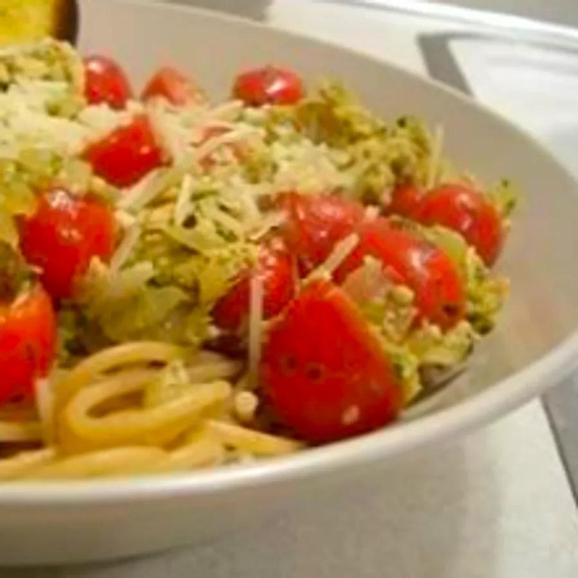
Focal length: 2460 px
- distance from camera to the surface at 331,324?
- 435 mm
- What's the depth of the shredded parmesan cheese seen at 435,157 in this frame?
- 518 mm
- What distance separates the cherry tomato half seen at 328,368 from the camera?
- 437 mm
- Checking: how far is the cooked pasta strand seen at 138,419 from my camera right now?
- 431 mm
